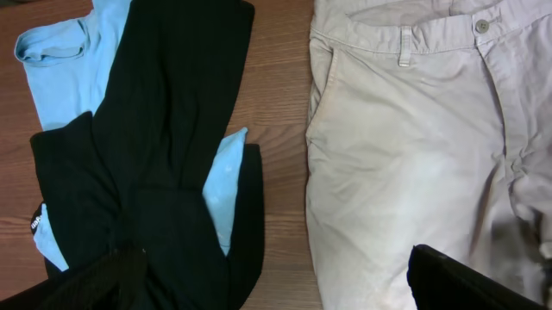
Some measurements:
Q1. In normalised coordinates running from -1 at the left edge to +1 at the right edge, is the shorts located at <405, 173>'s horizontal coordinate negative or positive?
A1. Positive

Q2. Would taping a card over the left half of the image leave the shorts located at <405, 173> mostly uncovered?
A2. Yes

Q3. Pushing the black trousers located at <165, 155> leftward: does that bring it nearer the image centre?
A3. No

